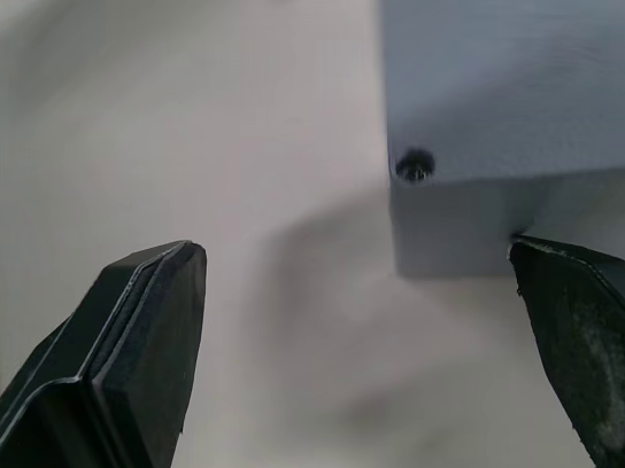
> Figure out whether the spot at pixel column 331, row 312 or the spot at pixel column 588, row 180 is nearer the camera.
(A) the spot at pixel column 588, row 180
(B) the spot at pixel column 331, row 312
(A)
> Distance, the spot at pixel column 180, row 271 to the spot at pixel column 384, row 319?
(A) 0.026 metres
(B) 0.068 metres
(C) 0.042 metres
(B)
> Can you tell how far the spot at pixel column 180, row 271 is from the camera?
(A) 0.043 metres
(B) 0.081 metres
(B)
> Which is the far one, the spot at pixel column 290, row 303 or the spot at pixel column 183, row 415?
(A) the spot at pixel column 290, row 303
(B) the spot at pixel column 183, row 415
(A)
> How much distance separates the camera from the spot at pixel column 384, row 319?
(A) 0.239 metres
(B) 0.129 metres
(B)
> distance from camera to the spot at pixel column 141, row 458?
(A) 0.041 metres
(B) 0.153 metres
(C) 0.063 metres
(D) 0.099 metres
(C)
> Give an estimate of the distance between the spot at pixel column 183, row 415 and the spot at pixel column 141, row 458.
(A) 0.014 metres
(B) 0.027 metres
(A)
